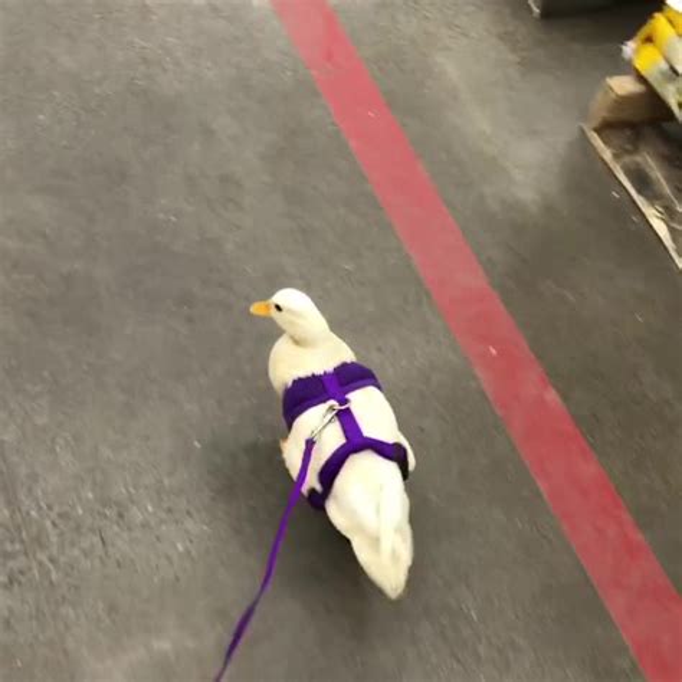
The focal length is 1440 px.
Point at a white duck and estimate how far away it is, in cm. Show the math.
Location: (363, 474)
Opposite edges: (282, 289), (403, 589)
Apparent size = √((403 − 282)² + (589 − 289)²) = 323 px
Real size ≈ 38.0 cm
Depth = focal length × real size / apparent size = 1440 × 38.0 / 323 = 169.4 cm
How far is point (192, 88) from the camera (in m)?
2.272
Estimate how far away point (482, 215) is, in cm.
219.3
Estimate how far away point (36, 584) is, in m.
1.770
